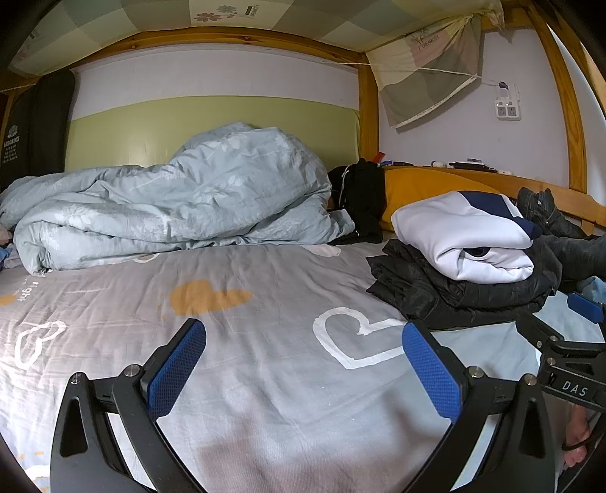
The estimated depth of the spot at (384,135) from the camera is 104.1cm.
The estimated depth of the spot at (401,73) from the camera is 71.4cm.
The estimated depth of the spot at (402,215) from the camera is 33.9cm.
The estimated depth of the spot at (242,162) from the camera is 55.1cm.
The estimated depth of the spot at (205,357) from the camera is 20.0cm.
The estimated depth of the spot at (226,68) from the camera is 73.7cm.
